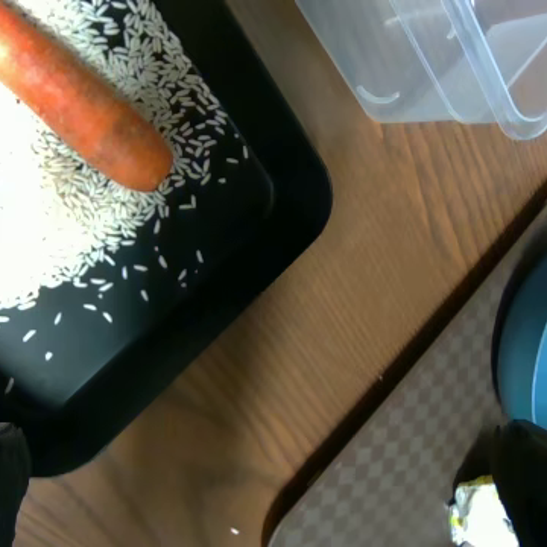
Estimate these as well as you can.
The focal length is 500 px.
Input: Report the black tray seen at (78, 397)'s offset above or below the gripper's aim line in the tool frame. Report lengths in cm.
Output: Down by 8.3 centimeters.
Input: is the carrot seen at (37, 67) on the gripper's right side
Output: No.
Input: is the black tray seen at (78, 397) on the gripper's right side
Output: No.
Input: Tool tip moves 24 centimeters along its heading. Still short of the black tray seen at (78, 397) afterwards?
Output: No.
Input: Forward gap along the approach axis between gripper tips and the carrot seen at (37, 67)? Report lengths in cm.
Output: 12.5 centimeters.
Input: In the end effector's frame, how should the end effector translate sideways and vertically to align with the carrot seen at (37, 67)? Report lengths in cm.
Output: Left by 8.2 centimeters, up by 6.1 centimeters.
